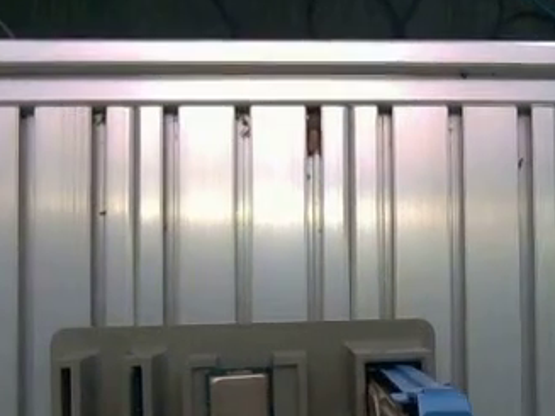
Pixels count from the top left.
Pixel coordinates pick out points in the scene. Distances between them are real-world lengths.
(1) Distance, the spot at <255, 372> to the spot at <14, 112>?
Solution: My estimate is 19.7 cm.
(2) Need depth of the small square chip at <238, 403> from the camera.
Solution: About 34.7 cm from the camera.
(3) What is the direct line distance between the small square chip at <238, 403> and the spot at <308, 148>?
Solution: About 14.6 cm, straight-line.
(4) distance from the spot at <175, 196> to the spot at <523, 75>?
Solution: Roughly 21.1 cm in a straight line.
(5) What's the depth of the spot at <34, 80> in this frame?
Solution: It's 39.4 cm away.
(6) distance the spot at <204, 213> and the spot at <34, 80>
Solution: Estimated: 12.1 cm.
